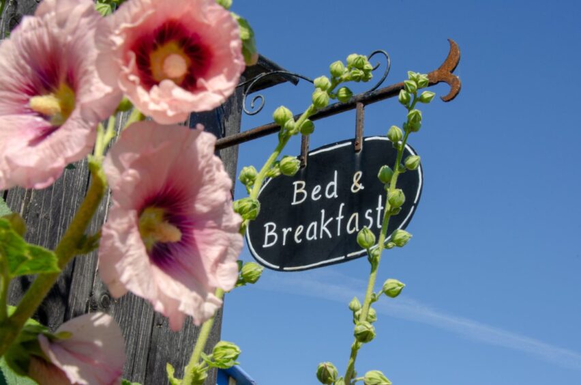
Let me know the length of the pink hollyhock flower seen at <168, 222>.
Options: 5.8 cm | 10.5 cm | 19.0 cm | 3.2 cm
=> 10.5 cm
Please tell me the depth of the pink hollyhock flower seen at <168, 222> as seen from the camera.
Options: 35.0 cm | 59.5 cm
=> 59.5 cm
